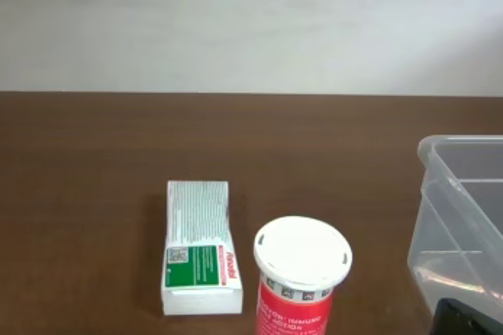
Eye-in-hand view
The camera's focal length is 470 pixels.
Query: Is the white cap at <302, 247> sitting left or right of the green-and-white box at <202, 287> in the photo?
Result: right
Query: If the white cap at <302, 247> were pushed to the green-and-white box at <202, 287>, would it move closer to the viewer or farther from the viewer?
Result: farther
